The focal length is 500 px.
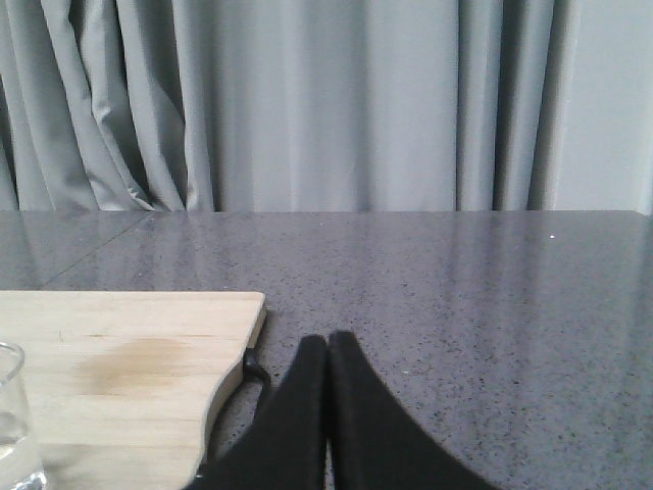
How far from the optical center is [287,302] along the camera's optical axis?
42.0 centimetres

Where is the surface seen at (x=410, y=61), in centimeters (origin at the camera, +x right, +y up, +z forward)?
(10.3, 22.1, 64.3)

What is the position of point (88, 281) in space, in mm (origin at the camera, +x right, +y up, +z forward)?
(-228, -44, 473)

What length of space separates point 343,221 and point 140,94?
311 millimetres

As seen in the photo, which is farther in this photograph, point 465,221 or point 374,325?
point 465,221

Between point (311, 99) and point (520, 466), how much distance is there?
1.718ft

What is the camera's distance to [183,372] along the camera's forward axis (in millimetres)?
289

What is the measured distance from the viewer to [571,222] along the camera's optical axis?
0.640 m

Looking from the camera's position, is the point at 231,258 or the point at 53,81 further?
the point at 53,81

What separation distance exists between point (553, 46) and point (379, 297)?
1.448 ft

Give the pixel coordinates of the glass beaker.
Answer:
[13,420]

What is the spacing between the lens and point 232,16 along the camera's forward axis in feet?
2.184

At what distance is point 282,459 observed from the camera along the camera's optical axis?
68 millimetres

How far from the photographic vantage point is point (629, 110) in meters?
0.647

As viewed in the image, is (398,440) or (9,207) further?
(9,207)

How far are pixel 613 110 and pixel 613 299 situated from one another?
341 millimetres

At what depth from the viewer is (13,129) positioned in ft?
2.266

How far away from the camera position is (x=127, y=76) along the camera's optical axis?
0.655 metres
